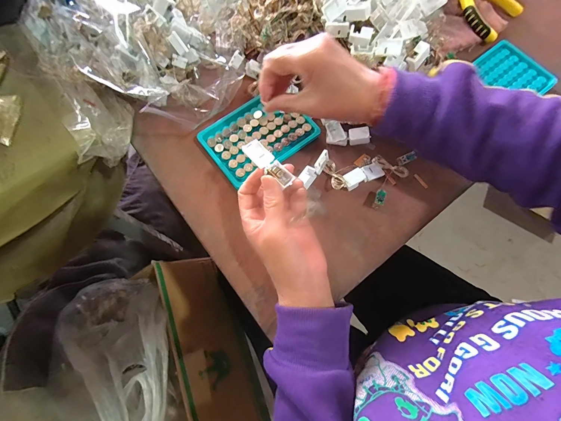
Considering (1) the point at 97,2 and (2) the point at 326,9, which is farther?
(1) the point at 97,2

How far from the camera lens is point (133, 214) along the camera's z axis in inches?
30.40

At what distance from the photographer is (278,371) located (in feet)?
0.85

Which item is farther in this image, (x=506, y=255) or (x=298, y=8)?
(x=506, y=255)

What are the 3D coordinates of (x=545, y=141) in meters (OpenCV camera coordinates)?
(0.217, -0.056, 0.233)

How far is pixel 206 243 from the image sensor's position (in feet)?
1.09

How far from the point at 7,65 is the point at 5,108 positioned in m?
0.07

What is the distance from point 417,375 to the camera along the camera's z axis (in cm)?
26.4

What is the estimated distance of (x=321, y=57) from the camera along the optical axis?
9.66 inches

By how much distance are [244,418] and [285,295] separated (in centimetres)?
41.7

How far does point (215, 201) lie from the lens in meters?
0.35

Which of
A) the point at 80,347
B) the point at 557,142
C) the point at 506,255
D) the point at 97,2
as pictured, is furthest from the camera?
the point at 506,255

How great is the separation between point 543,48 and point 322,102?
0.44 meters

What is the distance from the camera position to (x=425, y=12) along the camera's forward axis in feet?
1.07

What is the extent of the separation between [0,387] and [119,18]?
2.219ft

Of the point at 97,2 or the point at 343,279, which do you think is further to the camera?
the point at 97,2

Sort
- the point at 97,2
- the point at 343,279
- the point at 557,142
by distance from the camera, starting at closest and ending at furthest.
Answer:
the point at 557,142, the point at 343,279, the point at 97,2

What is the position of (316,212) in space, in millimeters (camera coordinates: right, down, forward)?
(43, 3, 341)

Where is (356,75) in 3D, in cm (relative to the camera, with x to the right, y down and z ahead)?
(7.0, -12.3, 26.0)

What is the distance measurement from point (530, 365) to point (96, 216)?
546 mm

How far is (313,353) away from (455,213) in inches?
42.75

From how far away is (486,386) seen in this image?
0.647ft

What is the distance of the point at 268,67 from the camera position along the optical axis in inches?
10.52
